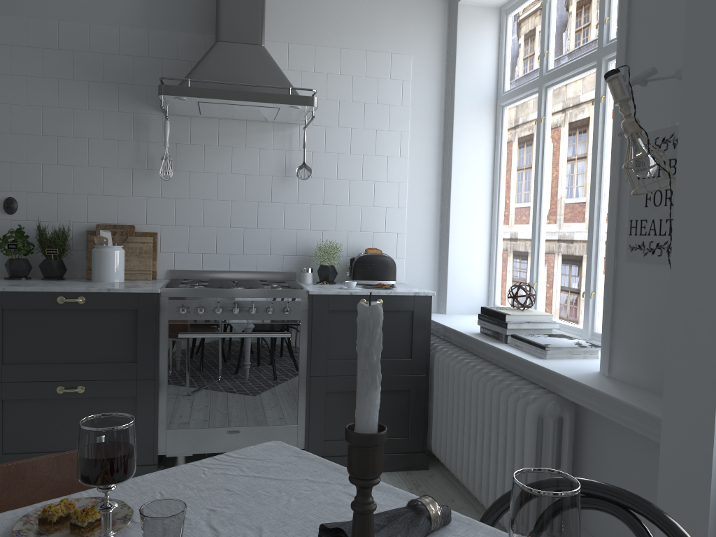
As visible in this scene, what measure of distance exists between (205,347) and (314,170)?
1354mm

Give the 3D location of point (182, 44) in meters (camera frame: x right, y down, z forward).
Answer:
(-1.07, -1.36, 3.76)

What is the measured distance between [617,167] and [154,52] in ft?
9.06

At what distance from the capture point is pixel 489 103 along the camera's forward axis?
4.11 metres

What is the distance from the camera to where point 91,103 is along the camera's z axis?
3665 millimetres

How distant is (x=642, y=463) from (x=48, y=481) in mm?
1877

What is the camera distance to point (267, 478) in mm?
1267

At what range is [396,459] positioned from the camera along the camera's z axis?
3542mm

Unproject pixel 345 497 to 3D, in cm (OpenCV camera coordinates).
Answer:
(-2, 44, 119)

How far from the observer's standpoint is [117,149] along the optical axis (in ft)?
12.2

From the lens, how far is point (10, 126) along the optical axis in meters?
3.58

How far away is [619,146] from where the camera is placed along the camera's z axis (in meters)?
2.32

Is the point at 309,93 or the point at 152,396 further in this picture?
the point at 309,93

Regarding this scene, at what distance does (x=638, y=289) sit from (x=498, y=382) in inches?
31.6

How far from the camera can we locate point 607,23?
2.97 m

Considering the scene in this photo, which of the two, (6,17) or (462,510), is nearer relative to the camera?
(462,510)

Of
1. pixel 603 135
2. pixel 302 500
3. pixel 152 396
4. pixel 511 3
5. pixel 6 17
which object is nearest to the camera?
pixel 302 500

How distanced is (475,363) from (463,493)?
736 mm

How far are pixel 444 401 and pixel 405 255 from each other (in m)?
1.11

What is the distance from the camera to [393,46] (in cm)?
404

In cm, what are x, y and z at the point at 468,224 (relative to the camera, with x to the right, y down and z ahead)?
(73, -29, 413)

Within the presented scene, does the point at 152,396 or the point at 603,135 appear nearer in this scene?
the point at 603,135

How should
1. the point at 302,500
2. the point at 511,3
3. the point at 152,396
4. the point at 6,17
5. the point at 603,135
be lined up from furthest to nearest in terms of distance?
1. the point at 511,3
2. the point at 6,17
3. the point at 152,396
4. the point at 603,135
5. the point at 302,500
